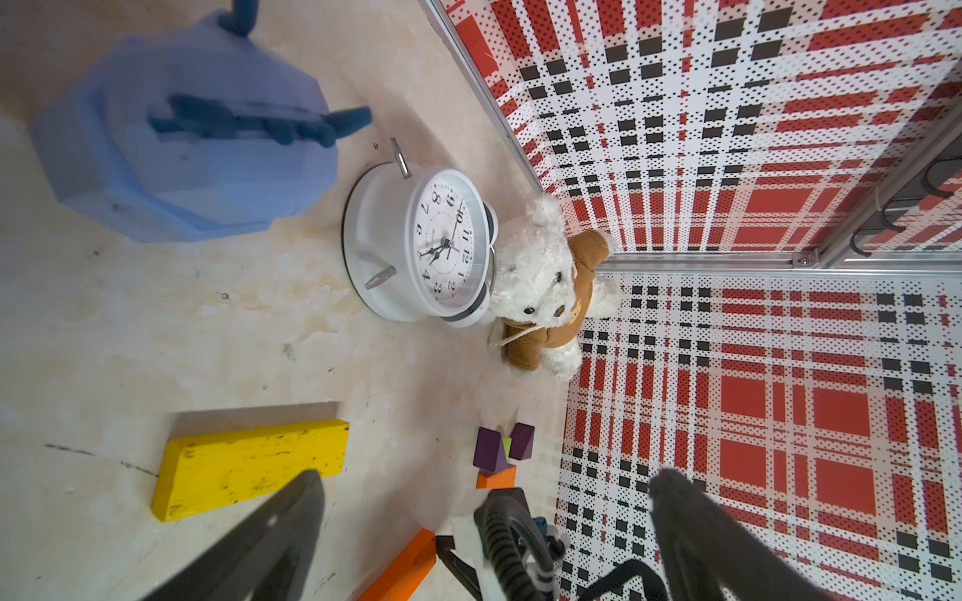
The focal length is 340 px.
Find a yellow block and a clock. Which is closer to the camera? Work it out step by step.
Yellow block: at (218, 470), depth ≈ 15.6 cm
Clock: at (419, 226), depth ≈ 22.8 cm
Depths: 15.6 < 22.8
Answer: yellow block
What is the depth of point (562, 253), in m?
0.359
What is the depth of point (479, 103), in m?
0.365
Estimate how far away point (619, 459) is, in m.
0.725
